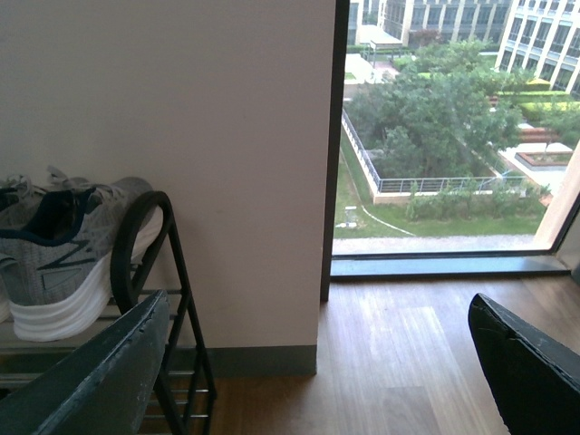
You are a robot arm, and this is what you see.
Would you say the white sole located at x=63, y=319 is less than 50 centimetres from the gripper's fingertips? Reply YES or NO.
YES
From the fingertips, how far forward (along the gripper axis) is the grey sneaker located at x=55, y=260 in cm?
Along the gripper's pointing direction, the grey sneaker located at x=55, y=260 lies ahead of the fingertips by 19.3 centimetres.
Work out how far left or right the grey sneaker located at x=55, y=260 is from the claw. Measure in cm.
Measured sideways from the fingers, the position of the grey sneaker located at x=55, y=260 is 22.6 centimetres left.
